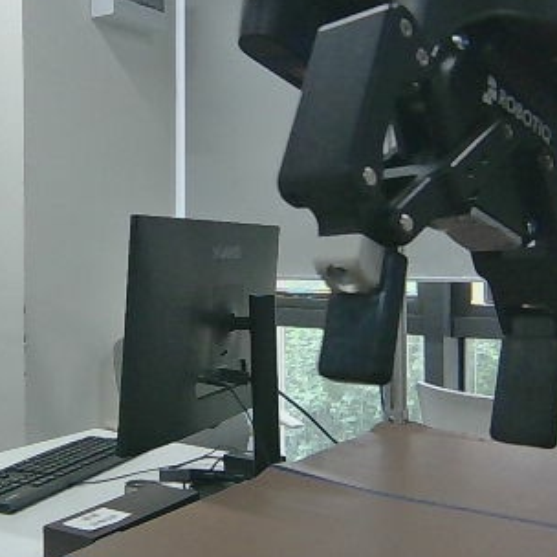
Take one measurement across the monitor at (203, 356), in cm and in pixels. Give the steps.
True size ~ 31.8 cm
Endpoints: (199, 431), (212, 221)
Size in pixels = sqrt((212 - 199)**2 + (431 - 221)**2) = 210 px
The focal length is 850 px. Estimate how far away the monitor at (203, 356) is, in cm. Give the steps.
Depth = focal length * true size / size in pixels = 850 * 31.8 / 210 = 128.7 cm
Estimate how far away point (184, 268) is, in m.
1.217
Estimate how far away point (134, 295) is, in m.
1.105
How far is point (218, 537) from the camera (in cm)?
88.4
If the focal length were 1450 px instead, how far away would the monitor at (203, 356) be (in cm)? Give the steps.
Depth = focal length * true size / size in pixels = 1450 * 31.8 / 210 = 219.6 cm
